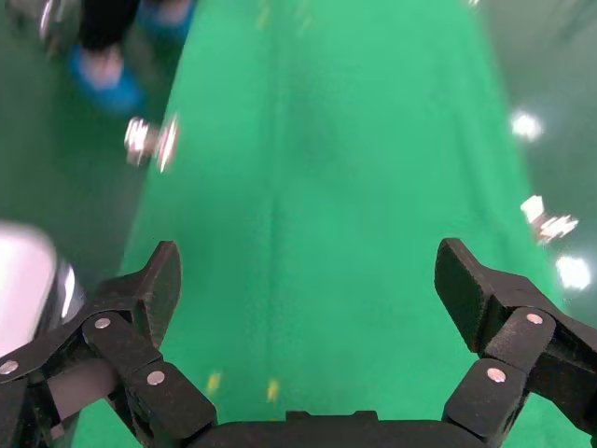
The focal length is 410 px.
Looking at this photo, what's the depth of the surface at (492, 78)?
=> About 0.672 m from the camera.
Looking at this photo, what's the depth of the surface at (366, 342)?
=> About 0.441 m from the camera.
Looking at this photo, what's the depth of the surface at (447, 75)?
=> About 0.655 m from the camera.
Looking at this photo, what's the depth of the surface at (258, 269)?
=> About 0.455 m from the camera.
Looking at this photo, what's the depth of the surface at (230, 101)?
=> About 0.548 m from the camera.
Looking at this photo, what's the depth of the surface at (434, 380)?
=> About 0.435 m from the camera.
